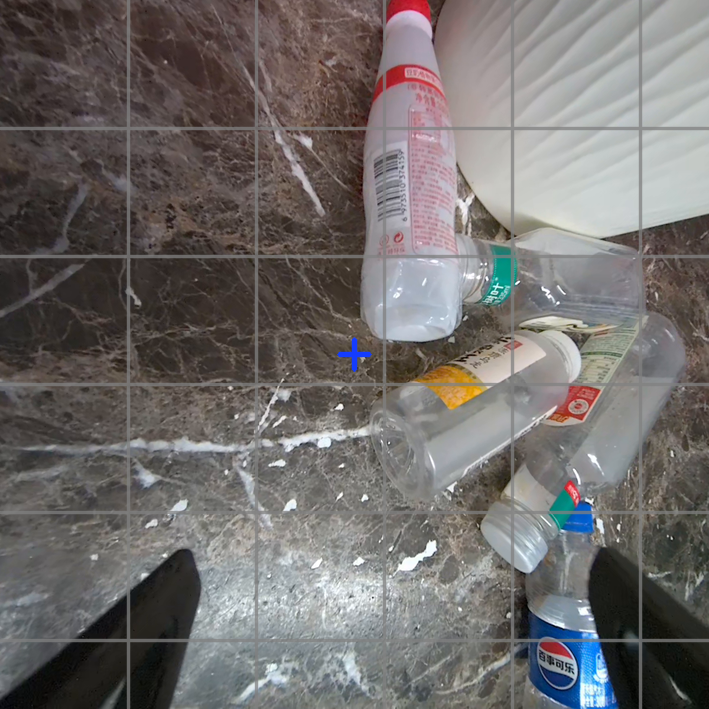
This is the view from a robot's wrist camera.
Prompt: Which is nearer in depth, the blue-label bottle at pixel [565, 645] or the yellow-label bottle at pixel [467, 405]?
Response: That's the yellow-label bottle.

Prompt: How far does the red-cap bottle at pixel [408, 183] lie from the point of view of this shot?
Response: Approximately 20.6 centimeters.

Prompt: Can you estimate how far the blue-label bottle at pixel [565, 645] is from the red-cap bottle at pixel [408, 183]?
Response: Close to 28.2 centimeters.

